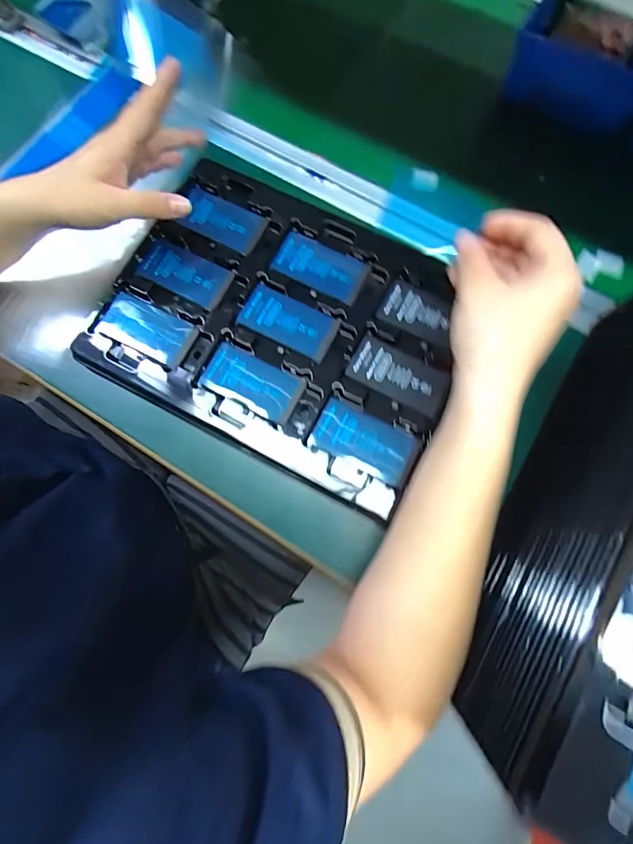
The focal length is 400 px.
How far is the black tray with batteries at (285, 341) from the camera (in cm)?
35.7
